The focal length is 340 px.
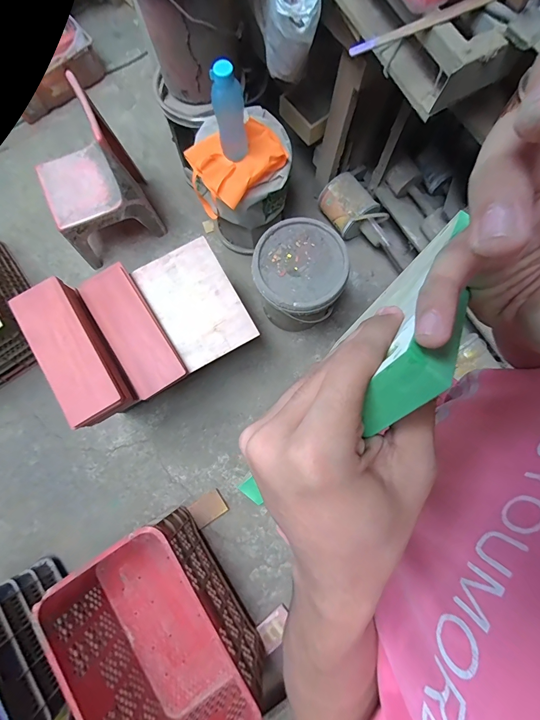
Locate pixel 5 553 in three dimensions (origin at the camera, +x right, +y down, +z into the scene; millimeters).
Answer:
(-1011, 739, 1289)

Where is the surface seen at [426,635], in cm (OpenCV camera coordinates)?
(8.5, 15.0, 18.3)

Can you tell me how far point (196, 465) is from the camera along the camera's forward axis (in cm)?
134.2

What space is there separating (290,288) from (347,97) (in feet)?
2.014

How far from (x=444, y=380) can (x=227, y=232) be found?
1508 mm

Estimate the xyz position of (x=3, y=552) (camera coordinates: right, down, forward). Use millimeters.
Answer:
(-1023, 736, 1293)

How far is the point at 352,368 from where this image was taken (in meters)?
0.127

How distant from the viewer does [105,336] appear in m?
1.041

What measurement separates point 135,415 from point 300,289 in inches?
32.88

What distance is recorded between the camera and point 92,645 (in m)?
1.069

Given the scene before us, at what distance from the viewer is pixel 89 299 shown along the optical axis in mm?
1068

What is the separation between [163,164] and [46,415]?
1.245 m

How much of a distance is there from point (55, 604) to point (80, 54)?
2244 millimetres

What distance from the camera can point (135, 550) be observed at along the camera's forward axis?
1.263 m

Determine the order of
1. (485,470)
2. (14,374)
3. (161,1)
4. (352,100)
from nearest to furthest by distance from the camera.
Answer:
(485,470), (161,1), (352,100), (14,374)

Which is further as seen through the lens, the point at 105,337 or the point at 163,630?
the point at 163,630

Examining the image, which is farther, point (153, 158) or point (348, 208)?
point (153, 158)

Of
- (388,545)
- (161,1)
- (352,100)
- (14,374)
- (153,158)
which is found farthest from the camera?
(153,158)

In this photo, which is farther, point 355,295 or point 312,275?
point 355,295

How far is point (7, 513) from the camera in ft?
4.334

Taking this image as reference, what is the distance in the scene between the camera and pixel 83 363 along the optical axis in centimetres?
94.0

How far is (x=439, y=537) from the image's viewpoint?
0.214 meters

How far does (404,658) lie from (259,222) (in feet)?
4.270
